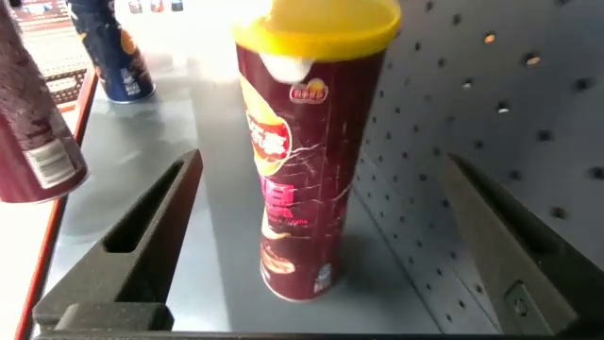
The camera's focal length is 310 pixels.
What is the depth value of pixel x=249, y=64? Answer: Pixel x=249, y=64 has a depth from the camera of 11.9 cm.
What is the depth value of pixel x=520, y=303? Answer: Pixel x=520, y=303 has a depth from the camera of 7.7 cm.
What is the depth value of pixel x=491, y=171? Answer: Pixel x=491, y=171 has a depth from the camera of 17.3 cm.
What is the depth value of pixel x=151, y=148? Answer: Pixel x=151, y=148 has a depth from the camera of 39.2 cm.
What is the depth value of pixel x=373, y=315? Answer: Pixel x=373, y=315 has a depth from the camera of 25.5 cm.
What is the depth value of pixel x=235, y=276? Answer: Pixel x=235, y=276 has a depth from the camera of 27.6 cm.
